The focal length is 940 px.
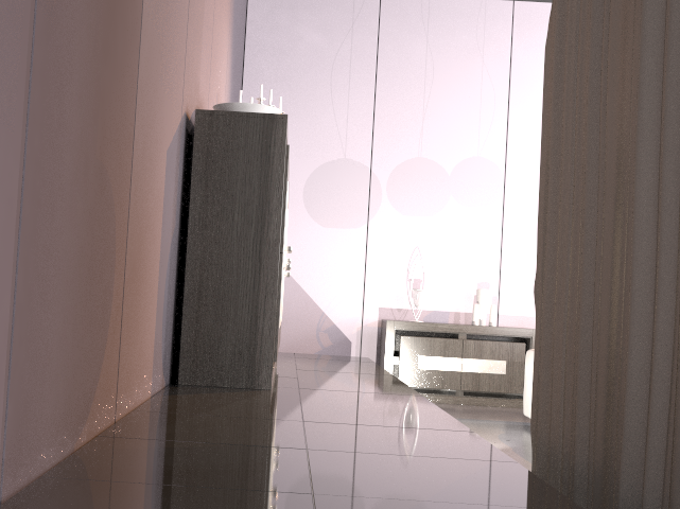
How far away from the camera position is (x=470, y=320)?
23.1 ft

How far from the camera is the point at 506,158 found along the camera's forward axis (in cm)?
712

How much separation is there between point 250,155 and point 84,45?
5.88 feet

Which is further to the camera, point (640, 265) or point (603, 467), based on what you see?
point (603, 467)

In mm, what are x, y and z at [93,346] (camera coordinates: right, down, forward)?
(-567, 212, 2133)

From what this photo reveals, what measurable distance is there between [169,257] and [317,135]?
3.80m

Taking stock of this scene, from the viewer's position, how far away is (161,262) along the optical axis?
320cm

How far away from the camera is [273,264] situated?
3636mm

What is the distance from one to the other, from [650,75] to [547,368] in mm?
916

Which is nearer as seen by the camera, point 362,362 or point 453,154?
point 362,362

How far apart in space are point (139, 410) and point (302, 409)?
56cm

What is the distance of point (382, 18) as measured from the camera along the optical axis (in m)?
7.12

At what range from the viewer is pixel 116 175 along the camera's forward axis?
7.49ft

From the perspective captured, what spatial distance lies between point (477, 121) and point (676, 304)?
17.9 ft

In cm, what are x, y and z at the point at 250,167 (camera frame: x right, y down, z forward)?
(-35, -34, 365)

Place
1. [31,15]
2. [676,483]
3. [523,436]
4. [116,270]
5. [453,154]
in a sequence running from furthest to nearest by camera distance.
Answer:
[453,154] → [523,436] → [116,270] → [676,483] → [31,15]

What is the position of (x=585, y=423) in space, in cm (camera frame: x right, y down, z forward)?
(58, 40, 227)

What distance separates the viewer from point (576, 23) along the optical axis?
254 centimetres

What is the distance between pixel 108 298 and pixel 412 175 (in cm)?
496

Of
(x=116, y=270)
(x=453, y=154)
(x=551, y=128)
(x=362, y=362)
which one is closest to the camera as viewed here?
(x=116, y=270)

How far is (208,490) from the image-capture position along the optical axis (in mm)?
1669

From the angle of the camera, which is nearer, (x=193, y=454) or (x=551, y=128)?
(x=193, y=454)

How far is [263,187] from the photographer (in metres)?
3.65
